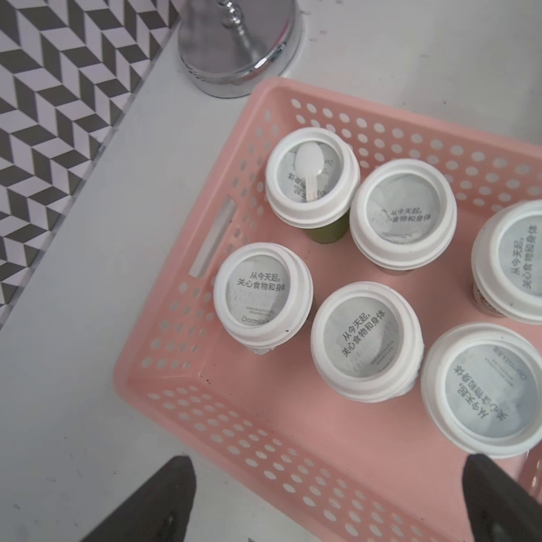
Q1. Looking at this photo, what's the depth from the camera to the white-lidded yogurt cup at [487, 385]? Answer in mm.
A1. 178 mm or so.

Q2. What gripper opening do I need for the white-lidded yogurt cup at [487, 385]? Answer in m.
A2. I'd say 0.069 m.

